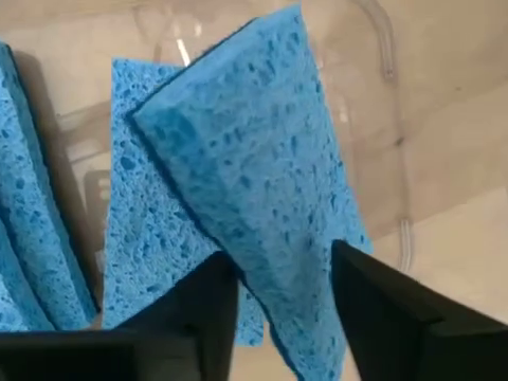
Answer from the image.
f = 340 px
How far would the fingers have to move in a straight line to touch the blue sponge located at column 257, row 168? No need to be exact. 3 cm
